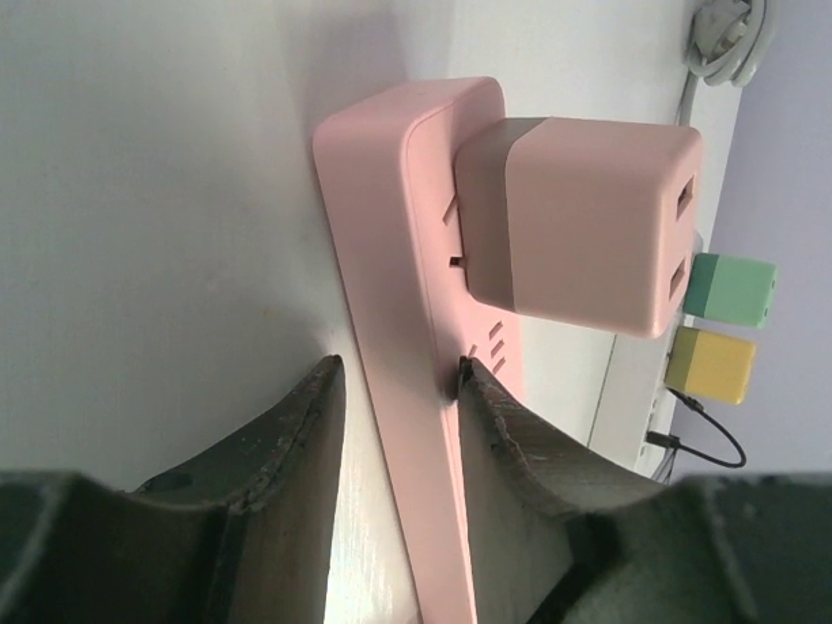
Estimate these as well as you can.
The lateral move that lines the hand up with the pink power strip at pixel (388,142) is 0.002 m left.
Horizontally, the pink plug adapter at pixel (577,188) is offset from the gripper to the right.
In the pointing direction, the distance still to close between the jaws and the pink power strip at pixel (388,142) is 0.016 m.
